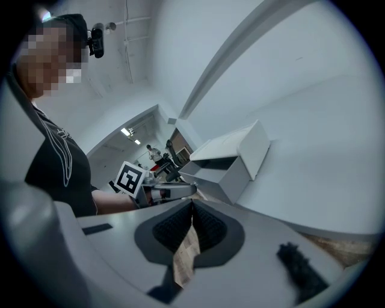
Tell me how much more distant pixel (200, 145) is than the box at (232, 144).
A: 2.03 m
B: 1.26 m
C: 3.26 m
Answer: A
Depth reading at pixel (188, 187)?
A: 0.22 m
B: 0.08 m
C: 0.13 m
D: 0.37 m
Answer: A
What's the straight distance from pixel (269, 98) over to pixel (120, 140)?
A: 5.76 m
B: 3.57 m
Answer: A
So how far away from us is pixel (145, 152) in this picture?
A: 5.08 m
B: 9.90 m
C: 19.27 m
Answer: A
Depth reading at pixel (269, 98)?
A: 1.02 m
B: 0.65 m
C: 0.42 m
D: 1.59 m
Answer: B
Pixel (220, 132) and pixel (160, 109): which one is nearer to the camera?
A: pixel (160, 109)
B: pixel (220, 132)
Answer: B
What's the distance from my viewpoint to pixel (120, 140)?
A: 0.86 m
B: 1.88 m
C: 4.09 m
D: 8.90 m
Answer: C
